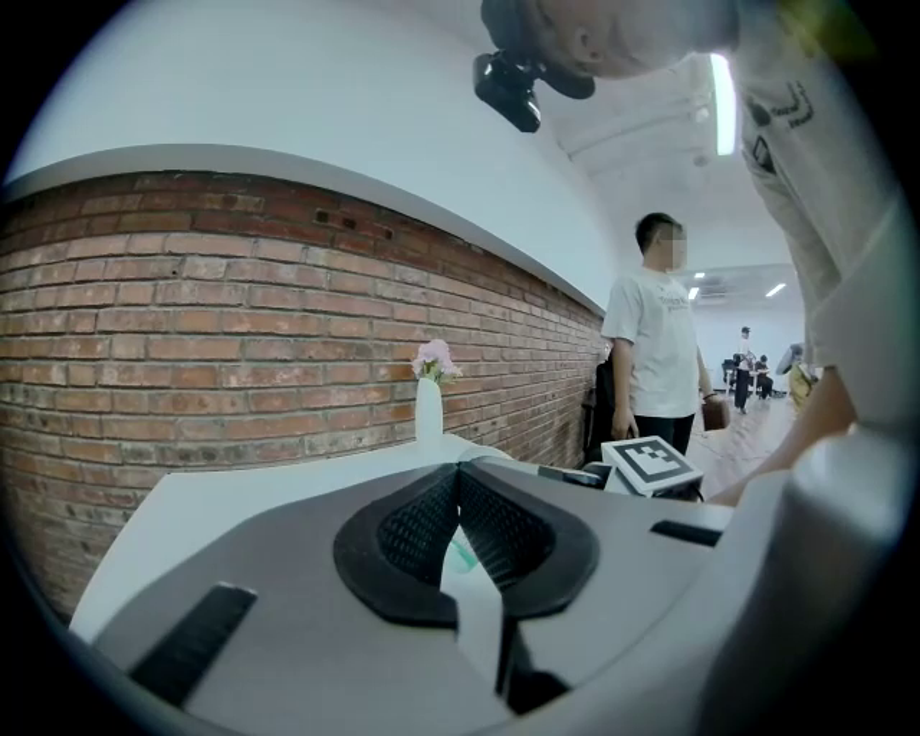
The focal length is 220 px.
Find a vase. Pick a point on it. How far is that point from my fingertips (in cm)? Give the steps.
Where the fingertips would meet: at (472, 463), depth ≈ 11.0 cm
Vase: at (429, 413), depth ≈ 54.4 cm
Ahead = object depth - fingertip depth = 54.4 - 11.0 = 43.4 cm
Right of the fingertips ≈ -8.0 cm
Down from the fingertips ≈ 7.4 cm
Straight-line distance = √(ahead² + right² + down²) = √(43.4² + (-8.0)² + 7.4²) = 44.7 cm
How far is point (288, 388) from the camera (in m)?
0.42
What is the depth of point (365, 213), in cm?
50.7
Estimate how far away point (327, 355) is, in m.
0.47
